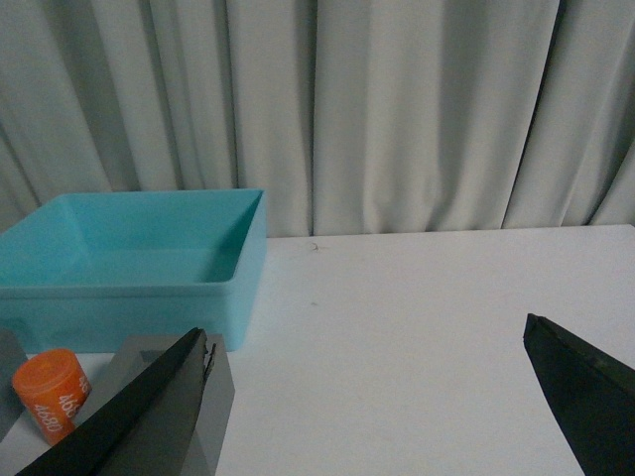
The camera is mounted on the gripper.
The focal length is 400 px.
* **the orange cylinder distance from fingertips:** 327 mm
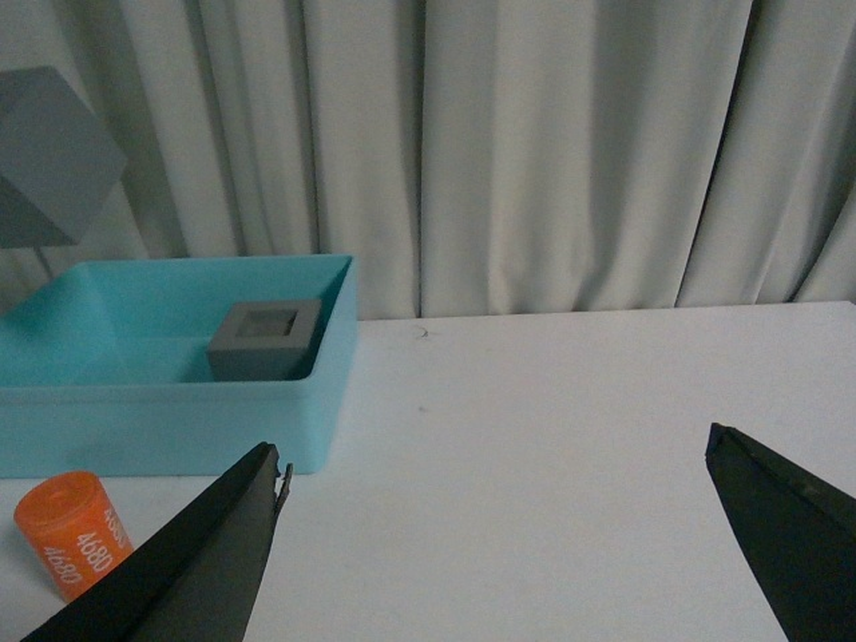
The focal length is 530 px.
* **the orange cylinder distance from fingertips:** 326 mm
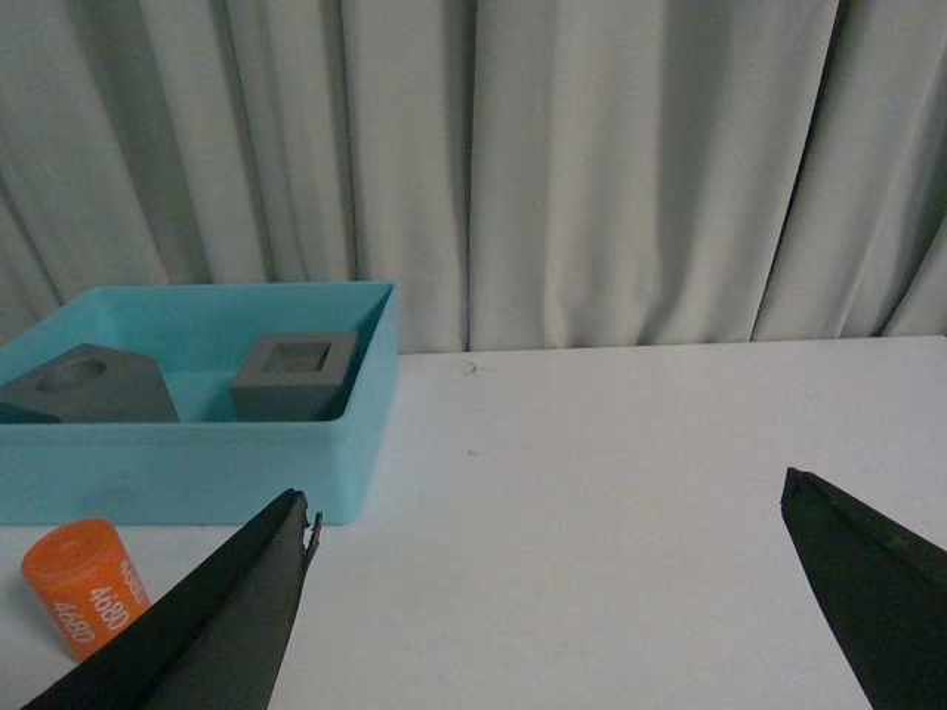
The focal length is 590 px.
* **the square-recess cube at (293,377) distance from fingertips:** 407 mm
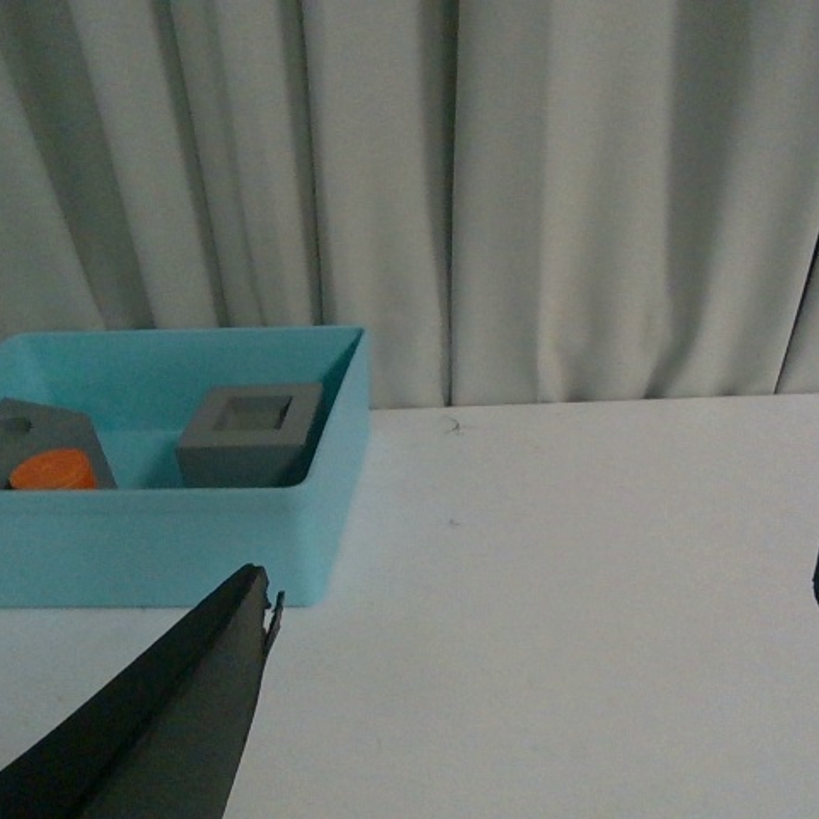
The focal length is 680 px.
* **the square-recess cube at (251,435) distance from fingertips:** 405 mm
